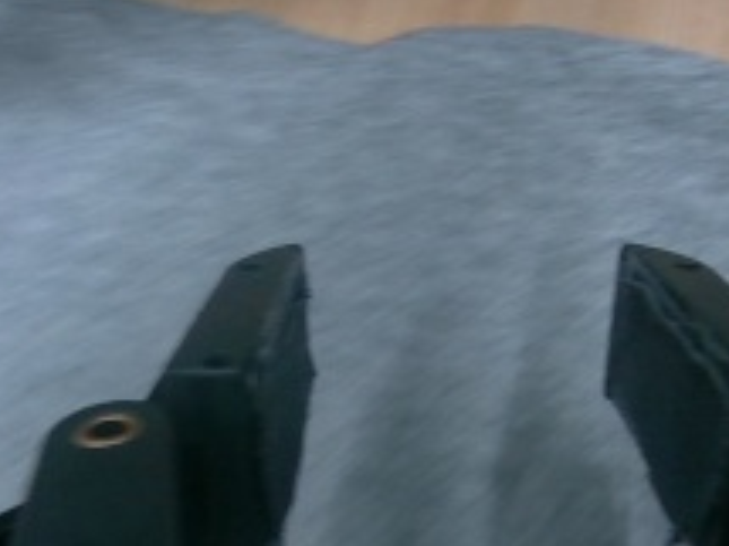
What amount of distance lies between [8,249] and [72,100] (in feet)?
0.13

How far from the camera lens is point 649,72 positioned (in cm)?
16.1

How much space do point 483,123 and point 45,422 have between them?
10.3cm

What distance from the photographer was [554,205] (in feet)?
0.48

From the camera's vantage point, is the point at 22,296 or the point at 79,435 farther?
the point at 22,296

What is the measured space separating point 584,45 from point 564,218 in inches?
1.88

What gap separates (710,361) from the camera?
2.95 inches

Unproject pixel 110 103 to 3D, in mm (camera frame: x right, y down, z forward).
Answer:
(-55, -37, 166)

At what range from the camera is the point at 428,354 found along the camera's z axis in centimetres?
13.1

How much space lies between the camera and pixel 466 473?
120 millimetres

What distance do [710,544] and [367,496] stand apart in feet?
0.19

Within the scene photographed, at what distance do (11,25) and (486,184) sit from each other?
0.391 ft

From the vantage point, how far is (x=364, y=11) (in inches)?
6.91

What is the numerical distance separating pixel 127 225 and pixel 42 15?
68 millimetres

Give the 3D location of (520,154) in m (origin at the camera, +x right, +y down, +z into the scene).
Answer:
(0.032, -0.024, 0.152)

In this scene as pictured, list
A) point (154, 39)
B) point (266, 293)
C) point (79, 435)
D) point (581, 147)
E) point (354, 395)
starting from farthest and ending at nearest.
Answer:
point (154, 39) → point (581, 147) → point (354, 395) → point (266, 293) → point (79, 435)

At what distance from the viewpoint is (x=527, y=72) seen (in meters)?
0.16

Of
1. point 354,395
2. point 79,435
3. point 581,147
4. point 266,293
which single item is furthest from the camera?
point 581,147

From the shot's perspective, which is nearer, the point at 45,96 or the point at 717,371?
the point at 717,371

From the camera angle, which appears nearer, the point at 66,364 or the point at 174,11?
the point at 66,364

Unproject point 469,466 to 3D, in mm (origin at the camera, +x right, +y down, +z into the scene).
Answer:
(18, 32, 120)

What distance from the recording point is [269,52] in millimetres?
170

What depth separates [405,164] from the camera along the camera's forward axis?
0.501ft
